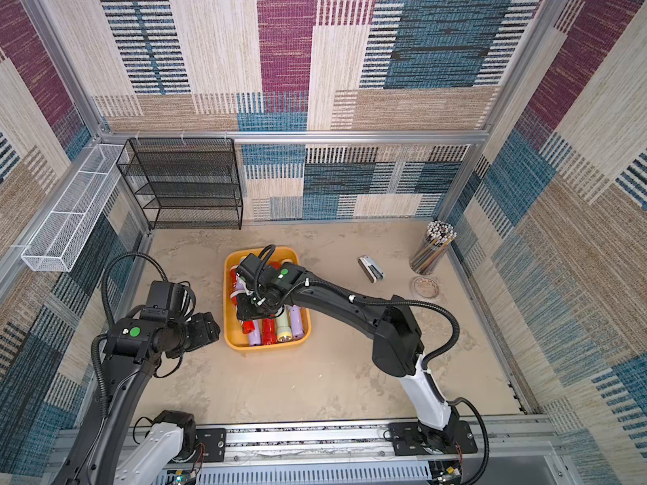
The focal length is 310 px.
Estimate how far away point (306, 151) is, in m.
1.031
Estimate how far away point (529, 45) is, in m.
0.770
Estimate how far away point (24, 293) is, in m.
0.679
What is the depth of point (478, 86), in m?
0.866
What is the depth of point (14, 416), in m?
0.651
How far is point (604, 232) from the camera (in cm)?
62.5
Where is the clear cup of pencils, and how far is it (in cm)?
(440, 234), 92.8 cm
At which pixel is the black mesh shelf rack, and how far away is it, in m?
(181, 183), 1.113 m
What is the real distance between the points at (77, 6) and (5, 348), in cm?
77.8
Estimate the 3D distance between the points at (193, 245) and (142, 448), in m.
0.725
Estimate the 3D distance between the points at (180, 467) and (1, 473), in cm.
34.6
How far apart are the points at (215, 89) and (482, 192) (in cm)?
89.0
